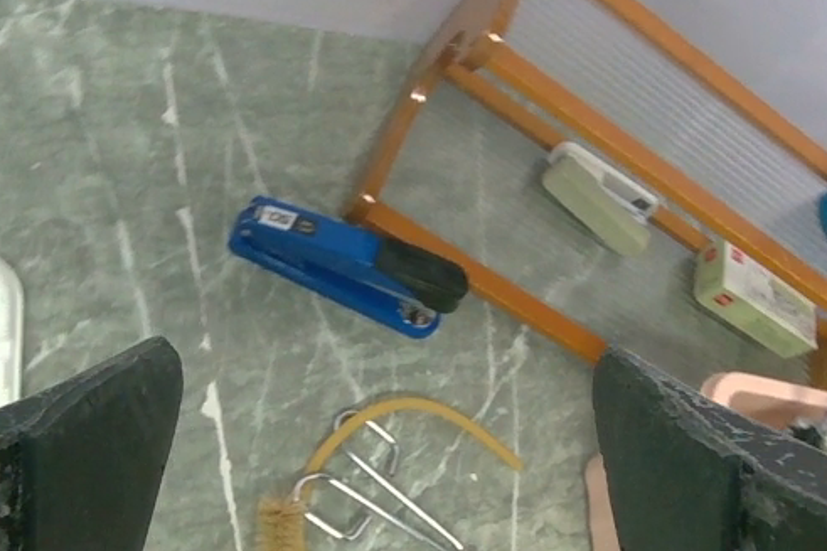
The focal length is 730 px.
The Euclidean distance from the gripper fingertips to the brush located at (280, 511) is 29.8 cm.
Right now, the blue stapler is 30.6 cm from the gripper tips.
